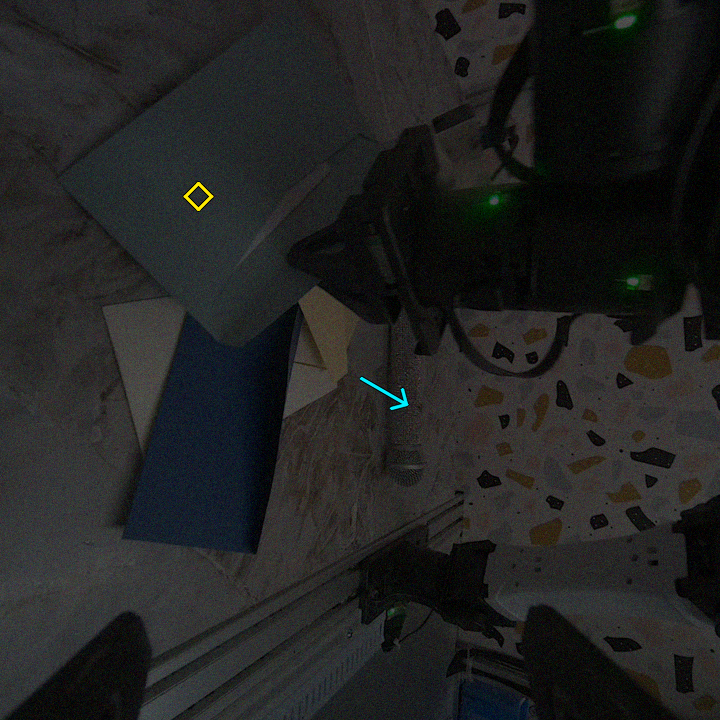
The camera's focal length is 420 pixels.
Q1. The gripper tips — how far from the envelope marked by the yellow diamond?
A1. 24.1 centimeters

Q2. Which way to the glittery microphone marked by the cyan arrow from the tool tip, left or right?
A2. Right

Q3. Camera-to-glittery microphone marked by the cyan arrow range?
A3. 51.8 centimeters

